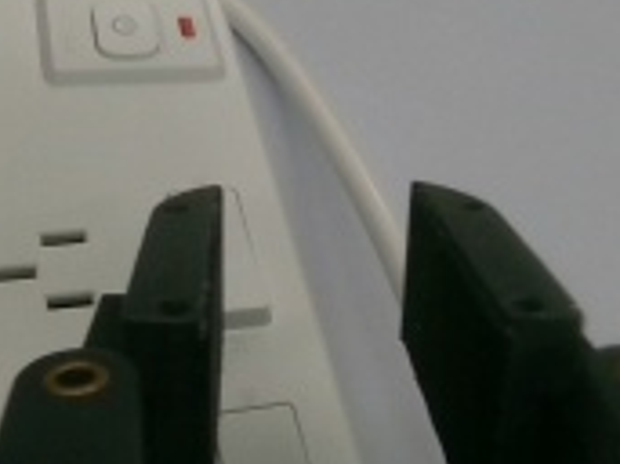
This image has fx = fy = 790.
Pixel column 465, row 30 sits 24.1 cm from the camera.
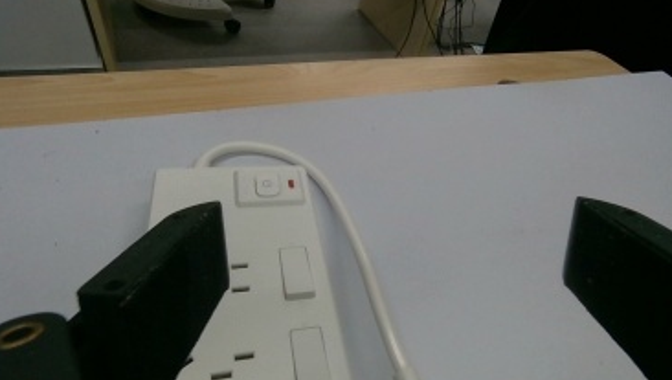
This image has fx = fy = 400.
The white power strip at column 259, row 296 sits 18.4 cm from the camera.
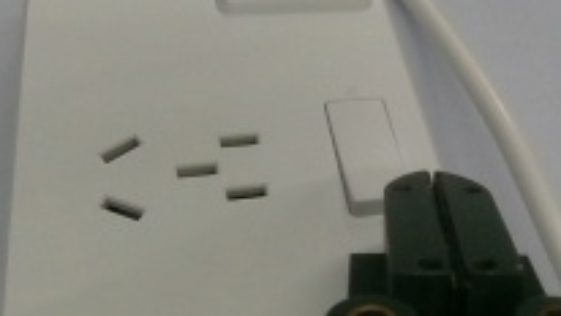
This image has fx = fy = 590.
Pixel column 241, row 224 sits 11.5 cm from the camera.
